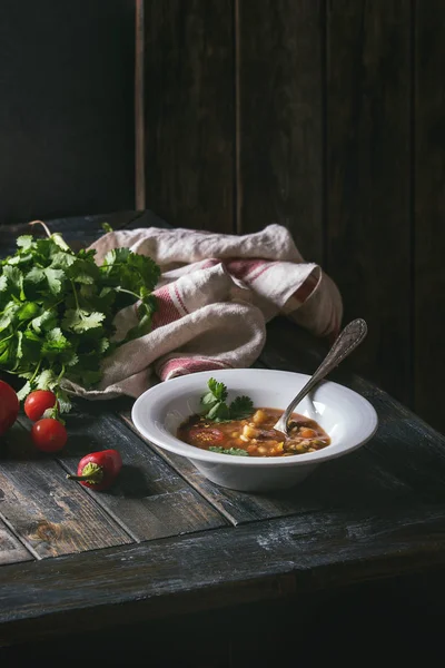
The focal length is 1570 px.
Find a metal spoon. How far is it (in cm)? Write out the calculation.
Location: (327, 365)
Opposite edges: (276, 430), (363, 320)
Size in the image = sqrt((363 - 276)**2 + (430 - 320)**2) = 140 px
Real size ~ 13.4 cm
Depth = focal length * real size / size in the image = 1570 * 13.4 / 140 = 150.3 cm
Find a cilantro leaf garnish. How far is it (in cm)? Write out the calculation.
Location: (220, 405)
Opposite edges: (201, 398), (251, 413)
Size in the image = sqrt((251 - 201)**2 + (413 - 398)**2) = 52 px
Real size ~ 4.9 cm
Depth = focal length * real size / size in the image = 1570 * 4.9 / 52 = 147.9 cm
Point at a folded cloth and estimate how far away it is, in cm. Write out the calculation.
Location: (211, 304)
Opposite edges: (65, 384), (318, 266)
Size in the image = sqrt((318 - 65)**2 + (384 - 266)**2) = 279 px
Real size ~ 30.8 cm
Depth = focal length * real size / size in the image = 1570 * 30.8 / 279 = 173.3 cm
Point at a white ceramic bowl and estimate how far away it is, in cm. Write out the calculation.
Location: (267, 393)
Opposite edges: (134, 420), (376, 426)
Size in the image = sqrt((376 - 134)**2 + (426 - 420)**2) = 242 px
Real size ~ 22.1 cm
Depth = focal length * real size / size in the image = 1570 * 22.1 / 242 = 143.4 cm
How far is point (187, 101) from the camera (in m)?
2.235
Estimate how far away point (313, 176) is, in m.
2.311
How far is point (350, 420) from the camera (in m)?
1.413
